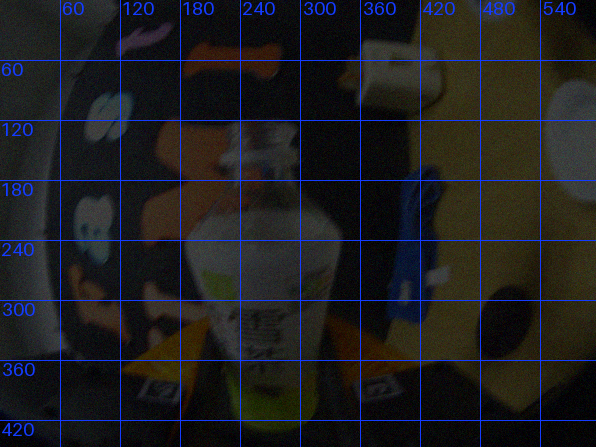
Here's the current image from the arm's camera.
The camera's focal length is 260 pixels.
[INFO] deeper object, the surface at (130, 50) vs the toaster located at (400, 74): the surface at (130, 50)
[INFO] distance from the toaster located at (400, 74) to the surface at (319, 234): 44 cm
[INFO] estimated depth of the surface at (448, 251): 35 cm
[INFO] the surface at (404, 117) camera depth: 57 cm
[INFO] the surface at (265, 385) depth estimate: 10 cm
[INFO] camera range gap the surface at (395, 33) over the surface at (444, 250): 9 cm
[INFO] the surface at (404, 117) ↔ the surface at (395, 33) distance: 27 cm
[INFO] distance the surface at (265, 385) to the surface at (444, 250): 37 cm
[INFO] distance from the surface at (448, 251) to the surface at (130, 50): 120 cm
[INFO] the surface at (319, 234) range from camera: 8 cm
